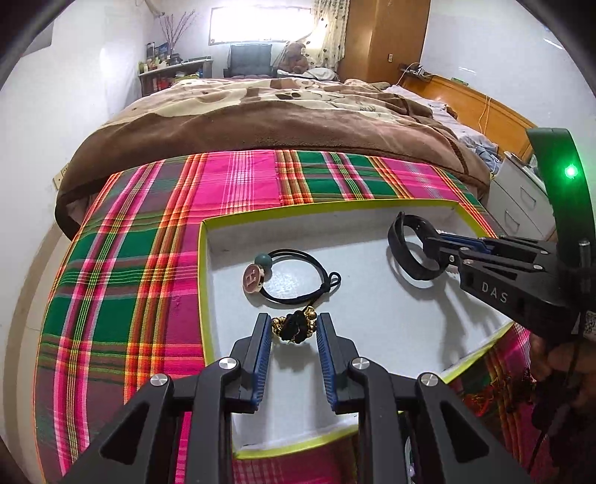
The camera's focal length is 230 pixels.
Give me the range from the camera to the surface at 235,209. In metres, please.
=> 0.217
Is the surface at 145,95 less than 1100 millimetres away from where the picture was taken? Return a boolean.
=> false
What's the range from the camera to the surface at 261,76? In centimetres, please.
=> 172.3
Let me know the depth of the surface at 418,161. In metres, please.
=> 0.648
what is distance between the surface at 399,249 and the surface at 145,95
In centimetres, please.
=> 274.0
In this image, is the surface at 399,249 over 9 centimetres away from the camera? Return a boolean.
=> true
